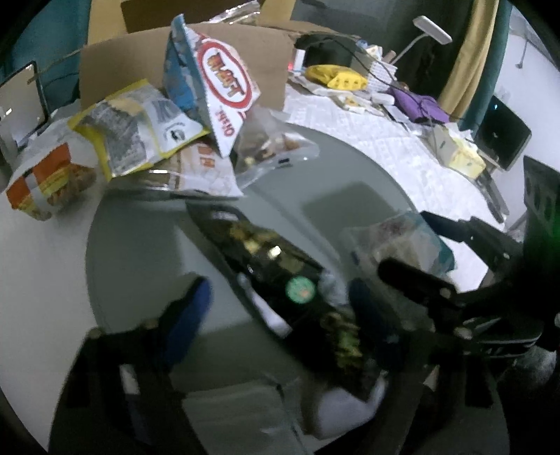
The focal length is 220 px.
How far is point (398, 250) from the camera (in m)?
0.136
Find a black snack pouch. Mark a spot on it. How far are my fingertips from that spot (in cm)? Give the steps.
Where the fingertips would meet: pixel (277, 282), depth ≈ 13.1 cm
Black snack pouch: pixel (325, 338), depth ≈ 9.1 cm
Forward = object depth − fingertip depth = 9.1 − 13.1 = -4.0 cm
Right of the fingertips ≈ 2.3 cm
Down from the fingertips ≈ 1.9 cm
Total distance = √(forward² + right² + down²) = √((-4.0)² + 2.3² + 1.9²) = 5.0 cm
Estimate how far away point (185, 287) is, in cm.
11.8
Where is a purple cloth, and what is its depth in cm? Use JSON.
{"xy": [417, 106], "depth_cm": 38.7}
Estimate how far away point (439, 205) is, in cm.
23.0
